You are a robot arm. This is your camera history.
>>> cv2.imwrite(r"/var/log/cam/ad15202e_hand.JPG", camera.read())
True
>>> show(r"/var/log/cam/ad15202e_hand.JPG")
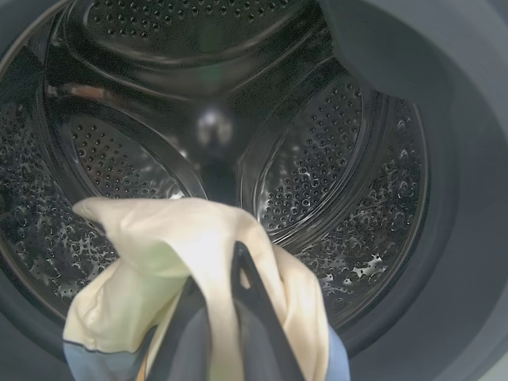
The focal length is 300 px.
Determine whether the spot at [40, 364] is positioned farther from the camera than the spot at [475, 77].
yes
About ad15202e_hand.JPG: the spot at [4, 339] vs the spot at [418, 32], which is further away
the spot at [4, 339]
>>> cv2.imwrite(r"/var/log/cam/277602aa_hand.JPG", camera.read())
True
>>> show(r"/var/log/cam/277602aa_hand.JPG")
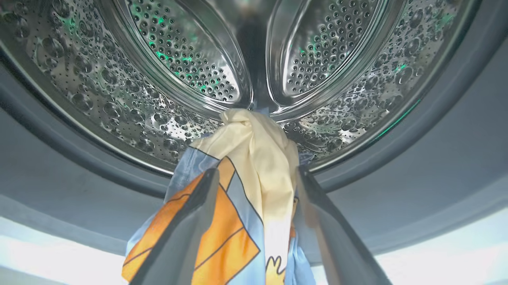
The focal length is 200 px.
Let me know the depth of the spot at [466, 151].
12.2 cm
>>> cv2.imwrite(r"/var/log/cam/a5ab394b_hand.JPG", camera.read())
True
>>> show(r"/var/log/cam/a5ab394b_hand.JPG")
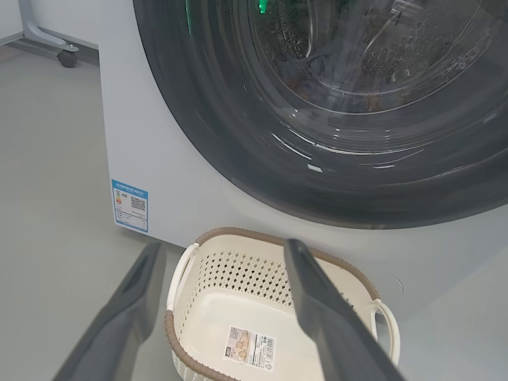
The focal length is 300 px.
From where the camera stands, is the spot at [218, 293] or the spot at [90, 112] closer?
the spot at [218, 293]
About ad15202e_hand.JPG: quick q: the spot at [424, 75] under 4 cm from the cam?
no
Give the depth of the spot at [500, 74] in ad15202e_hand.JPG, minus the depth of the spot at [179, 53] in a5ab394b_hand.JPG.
-17.6 cm
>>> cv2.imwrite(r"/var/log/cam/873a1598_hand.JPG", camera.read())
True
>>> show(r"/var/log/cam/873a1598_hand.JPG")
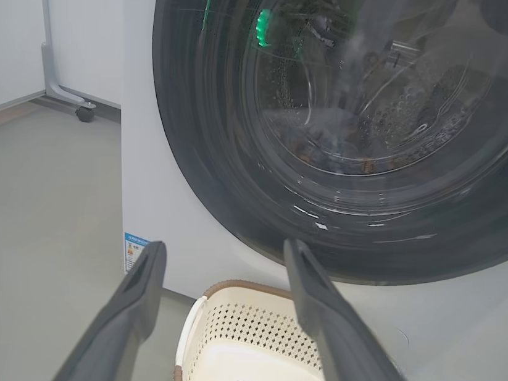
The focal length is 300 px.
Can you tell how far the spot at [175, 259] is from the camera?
45.3 cm
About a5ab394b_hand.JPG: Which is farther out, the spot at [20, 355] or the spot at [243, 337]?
the spot at [243, 337]
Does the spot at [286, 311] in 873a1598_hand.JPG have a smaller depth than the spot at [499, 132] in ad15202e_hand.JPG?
no
